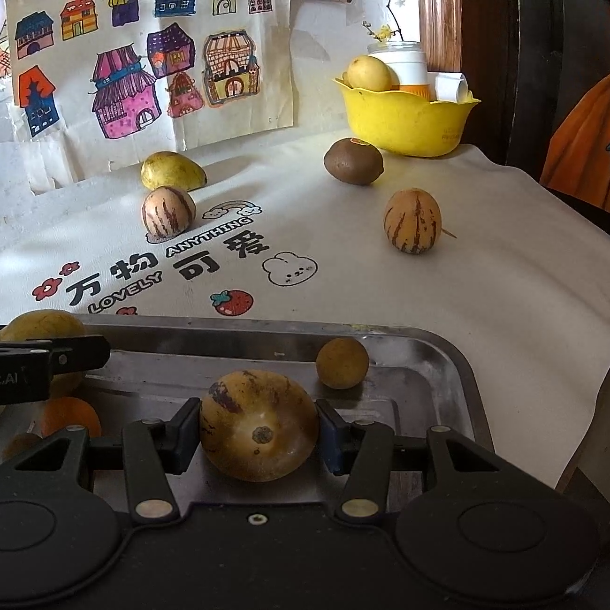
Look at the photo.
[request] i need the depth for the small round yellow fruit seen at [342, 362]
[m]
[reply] About 0.175 m.
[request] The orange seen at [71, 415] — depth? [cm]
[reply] About 15.6 cm.
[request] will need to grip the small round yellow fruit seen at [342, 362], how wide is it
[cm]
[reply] About 2.8 cm.
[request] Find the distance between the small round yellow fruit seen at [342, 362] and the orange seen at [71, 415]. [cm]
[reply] About 14.1 cm.
